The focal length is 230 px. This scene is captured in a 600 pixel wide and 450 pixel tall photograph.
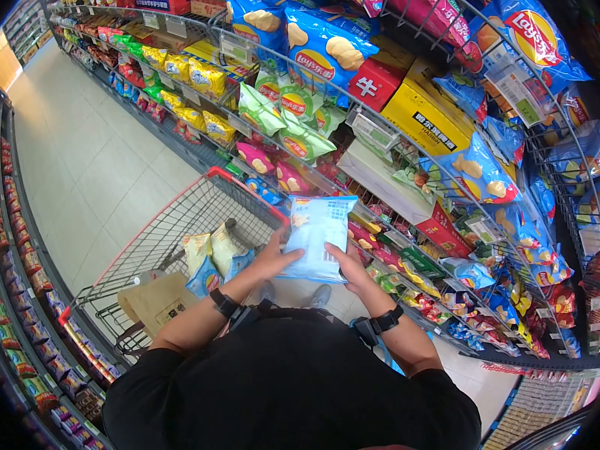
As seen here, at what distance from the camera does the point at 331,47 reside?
28.2cm

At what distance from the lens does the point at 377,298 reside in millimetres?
438

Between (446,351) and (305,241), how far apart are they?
1.584m

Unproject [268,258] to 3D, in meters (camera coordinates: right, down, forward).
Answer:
(-0.061, 0.066, 0.445)

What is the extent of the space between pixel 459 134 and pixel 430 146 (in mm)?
82

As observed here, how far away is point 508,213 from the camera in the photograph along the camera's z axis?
30.9 centimetres

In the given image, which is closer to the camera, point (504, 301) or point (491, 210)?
point (491, 210)

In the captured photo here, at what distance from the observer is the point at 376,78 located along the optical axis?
1.328 ft

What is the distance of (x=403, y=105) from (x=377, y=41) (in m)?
0.237

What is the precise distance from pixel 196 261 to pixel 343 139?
75.4 cm

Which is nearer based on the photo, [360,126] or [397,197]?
[360,126]

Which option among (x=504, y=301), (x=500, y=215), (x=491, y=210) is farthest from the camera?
(x=504, y=301)

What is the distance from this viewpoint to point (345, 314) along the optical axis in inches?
54.34

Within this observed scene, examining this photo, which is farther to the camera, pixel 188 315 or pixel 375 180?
pixel 375 180

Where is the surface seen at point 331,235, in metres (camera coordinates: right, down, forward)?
(0.068, 0.022, 0.490)

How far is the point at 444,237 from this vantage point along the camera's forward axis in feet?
2.349

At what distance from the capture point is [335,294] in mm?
1385

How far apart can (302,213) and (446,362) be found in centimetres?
175.8

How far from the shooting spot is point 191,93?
63.7 cm

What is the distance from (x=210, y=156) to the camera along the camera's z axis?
1.261 metres

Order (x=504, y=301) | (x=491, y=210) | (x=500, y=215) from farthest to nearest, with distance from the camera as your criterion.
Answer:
1. (x=504, y=301)
2. (x=491, y=210)
3. (x=500, y=215)

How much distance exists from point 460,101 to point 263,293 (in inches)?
50.33

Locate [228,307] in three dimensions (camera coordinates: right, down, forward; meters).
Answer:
(-0.133, 0.157, 0.401)
